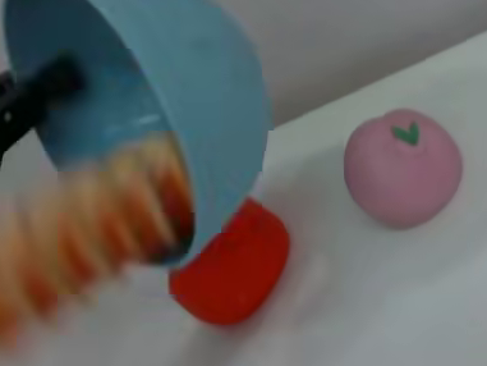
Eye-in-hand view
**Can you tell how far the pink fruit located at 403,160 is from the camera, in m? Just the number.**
0.429

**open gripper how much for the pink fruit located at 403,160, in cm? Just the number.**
6.9

